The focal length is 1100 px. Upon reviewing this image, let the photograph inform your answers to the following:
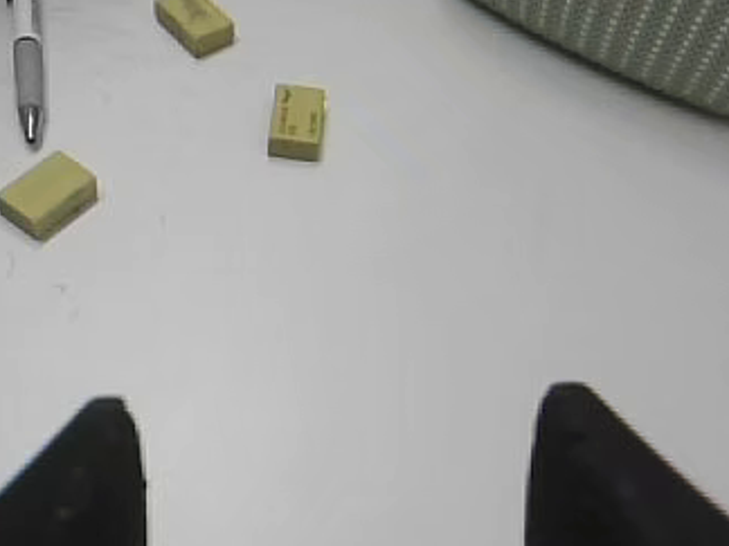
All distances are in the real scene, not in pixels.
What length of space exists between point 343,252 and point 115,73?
13.2 cm

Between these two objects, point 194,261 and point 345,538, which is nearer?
point 345,538

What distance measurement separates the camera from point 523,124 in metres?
0.479

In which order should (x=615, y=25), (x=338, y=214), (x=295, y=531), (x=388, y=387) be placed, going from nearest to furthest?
(x=295, y=531), (x=388, y=387), (x=338, y=214), (x=615, y=25)

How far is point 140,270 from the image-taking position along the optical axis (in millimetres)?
409

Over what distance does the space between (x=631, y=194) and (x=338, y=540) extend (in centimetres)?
19.9

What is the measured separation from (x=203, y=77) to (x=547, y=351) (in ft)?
0.620

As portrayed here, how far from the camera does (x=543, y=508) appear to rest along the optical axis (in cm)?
11.5

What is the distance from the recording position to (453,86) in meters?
0.488

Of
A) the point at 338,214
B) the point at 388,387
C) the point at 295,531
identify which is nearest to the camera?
the point at 295,531

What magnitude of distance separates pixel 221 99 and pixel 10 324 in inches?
5.36

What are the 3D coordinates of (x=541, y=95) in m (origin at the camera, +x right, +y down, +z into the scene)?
(0.079, -0.079, 0.492)

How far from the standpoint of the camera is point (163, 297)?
403mm

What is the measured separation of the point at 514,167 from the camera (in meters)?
0.463

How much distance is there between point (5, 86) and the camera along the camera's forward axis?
457 millimetres

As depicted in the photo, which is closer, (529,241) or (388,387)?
(388,387)

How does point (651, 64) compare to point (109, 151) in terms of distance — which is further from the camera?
point (651, 64)

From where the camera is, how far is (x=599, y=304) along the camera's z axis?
1.395ft

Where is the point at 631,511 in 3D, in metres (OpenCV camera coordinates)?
(0.022, 0.020, 0.092)

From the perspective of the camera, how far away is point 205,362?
38.9 cm

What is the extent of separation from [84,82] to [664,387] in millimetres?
264

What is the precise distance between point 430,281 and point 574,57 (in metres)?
0.154

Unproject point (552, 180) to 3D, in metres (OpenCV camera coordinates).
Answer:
(0.079, -0.039, 0.461)
